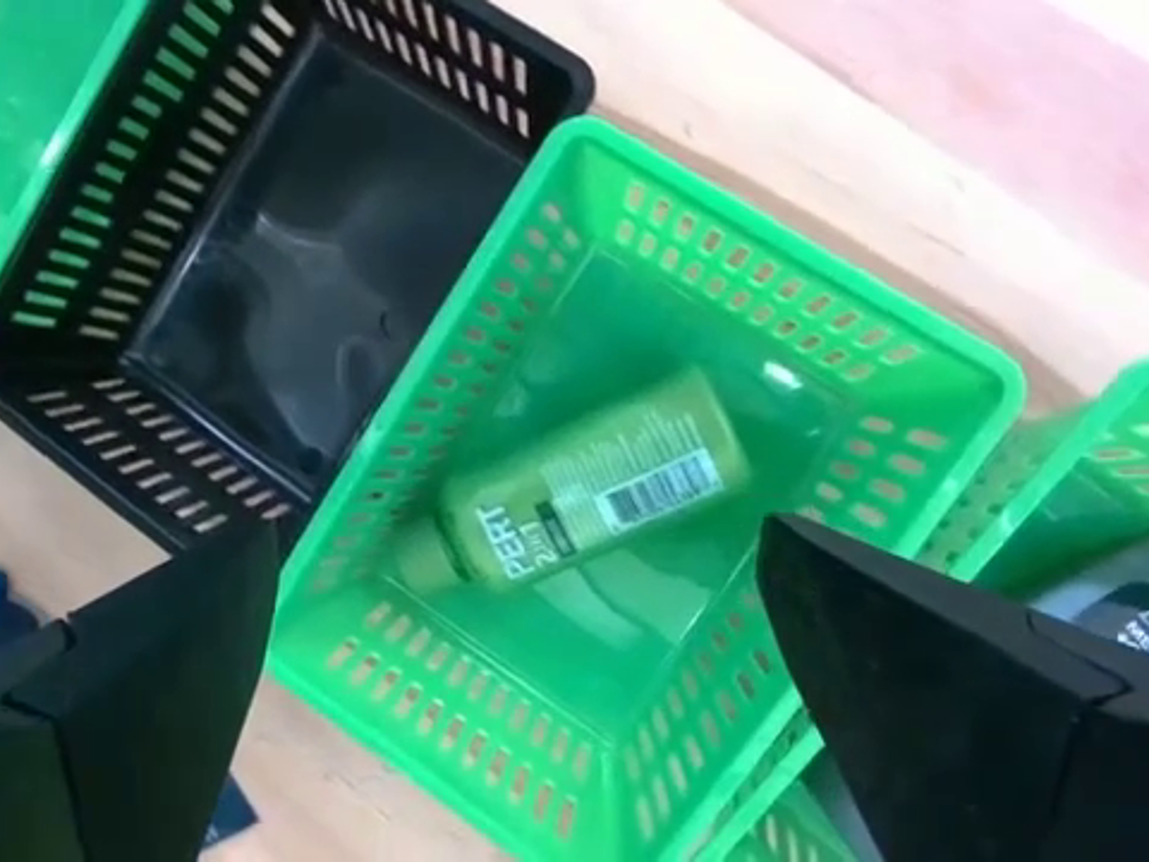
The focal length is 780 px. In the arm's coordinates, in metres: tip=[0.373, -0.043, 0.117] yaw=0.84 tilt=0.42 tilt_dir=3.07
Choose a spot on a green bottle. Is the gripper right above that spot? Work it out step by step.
Green bottle: pixel (587, 513)
Going straight down, the gripper lands at: (602, 491)
Gap right in the image: about -0.004 m
Gap up in the image: about -0.006 m
Image right, in the arm's axes = (cos(yaw), sin(yaw)) = (cos(0.84), sin(0.84)) = (0.667, 0.745)
Image up, in the arm's axes = (-sin(yaw), cos(yaw)) = (-0.745, 0.667)
Move = gap right * image right + gap up * image up = -0.004 * (0.667, 0.745) + (-0.006) * (-0.745, 0.667) = (0.002, -0.007) m
Target = tip + move = (0.373, -0.043) + (0.002, -0.007) = (0.375, -0.050) m
Distance to move = sqrt(0.002^2 + (-0.007)^2) = 0.007 m
Lined up (within 0.02 m)? 0.007 < 0.02, so yes
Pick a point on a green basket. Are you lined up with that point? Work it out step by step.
Green basket: pixel (898, 386)
Going straight down, the gripper lands at: (602, 491)
Gap right in the image: about 0.070 m
Gap up in the image: about 0.027 m
Image right, in the arm's axes = (cos(yaw), sin(yaw)) = (cos(0.84), sin(0.84)) = (0.667, 0.745)
Image up, in the arm's axes = (-sin(yaw), cos(yaw)) = (-0.745, 0.667)
Move = gap right * image right + gap up * image up = 0.070 * (0.667, 0.745) + 0.027 * (-0.745, 0.667) = (0.027, 0.070) m
Target = tip + move = (0.373, -0.043) + (0.027, 0.070) = (0.400, 0.027) m
Distance to move = sqrt(0.027^2 + 0.070^2) = 0.075 m
Lined up (within 0.02 m)? 0.075 >= 0.02, so no
